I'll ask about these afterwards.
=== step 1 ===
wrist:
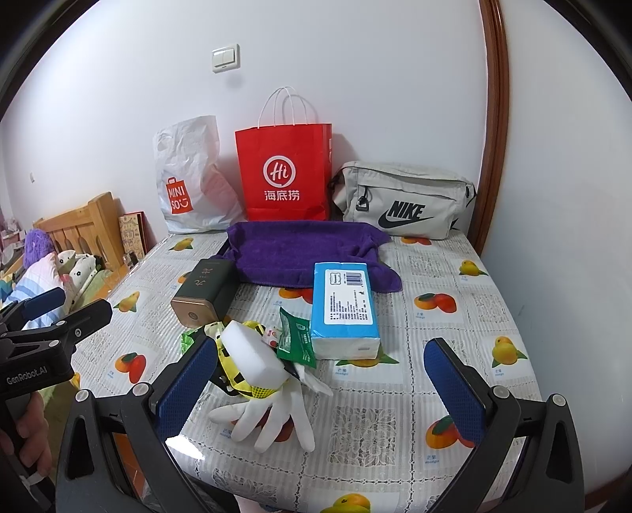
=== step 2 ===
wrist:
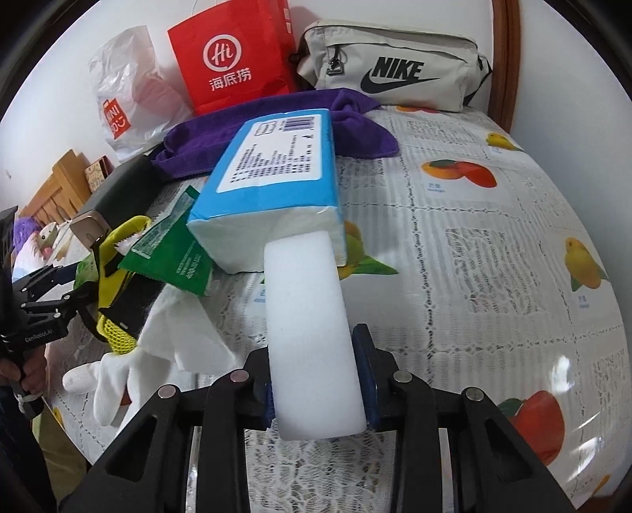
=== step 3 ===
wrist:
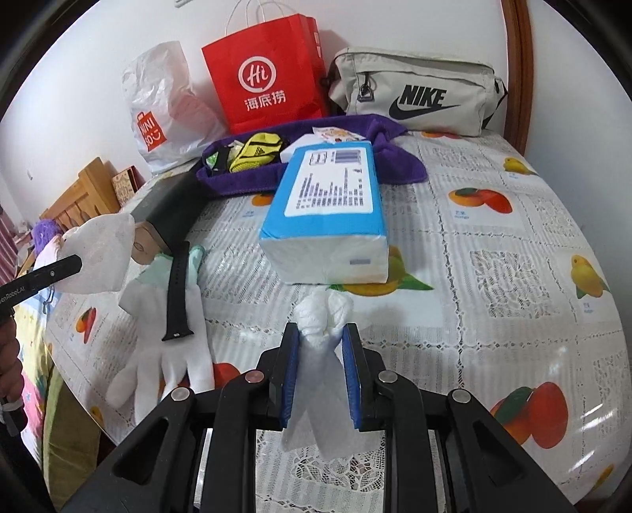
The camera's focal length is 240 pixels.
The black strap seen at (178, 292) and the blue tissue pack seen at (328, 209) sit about 162 millimetres from each other.
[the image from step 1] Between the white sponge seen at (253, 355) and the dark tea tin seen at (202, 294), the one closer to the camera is the white sponge.
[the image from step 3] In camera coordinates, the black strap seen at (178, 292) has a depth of 207 millimetres.
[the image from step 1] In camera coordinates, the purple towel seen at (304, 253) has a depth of 541 millimetres.
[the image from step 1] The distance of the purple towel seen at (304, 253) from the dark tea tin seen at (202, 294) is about 256 millimetres.
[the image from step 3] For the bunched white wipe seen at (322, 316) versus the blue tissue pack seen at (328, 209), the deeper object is the blue tissue pack.
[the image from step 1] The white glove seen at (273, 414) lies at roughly 241 millimetres from the camera.
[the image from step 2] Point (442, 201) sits 185 millimetres from the camera.
